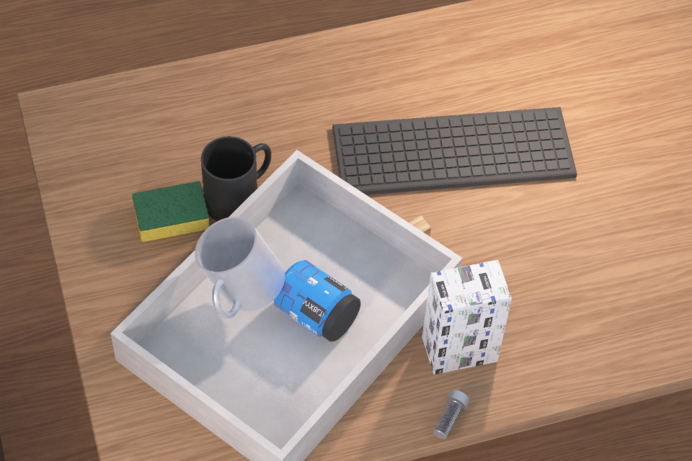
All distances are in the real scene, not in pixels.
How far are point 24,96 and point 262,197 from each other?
0.447 meters

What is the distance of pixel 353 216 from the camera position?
2.288 m

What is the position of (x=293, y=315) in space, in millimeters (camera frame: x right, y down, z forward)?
(-74, 118, 2165)

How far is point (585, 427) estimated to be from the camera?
295.7 centimetres

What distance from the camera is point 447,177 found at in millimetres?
2340

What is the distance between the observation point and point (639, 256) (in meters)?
2.288

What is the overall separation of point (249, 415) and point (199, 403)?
0.089 meters

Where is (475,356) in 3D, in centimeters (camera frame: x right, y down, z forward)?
(17.9, 17.5, 215.3)

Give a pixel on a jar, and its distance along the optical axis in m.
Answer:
[317,301], 2.138 m

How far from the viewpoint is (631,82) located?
2.472 metres

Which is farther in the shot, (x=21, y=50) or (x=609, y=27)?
(x=21, y=50)

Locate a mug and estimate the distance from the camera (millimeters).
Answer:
[228, 166], 2305 millimeters

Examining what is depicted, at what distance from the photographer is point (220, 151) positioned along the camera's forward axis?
7.453 ft

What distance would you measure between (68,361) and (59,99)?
2.454 ft

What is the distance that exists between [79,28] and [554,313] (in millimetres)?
1636

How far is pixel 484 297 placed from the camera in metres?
2.038

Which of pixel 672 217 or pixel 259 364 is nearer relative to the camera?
pixel 259 364

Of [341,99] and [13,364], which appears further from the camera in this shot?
[13,364]

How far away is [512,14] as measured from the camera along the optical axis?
2545 millimetres
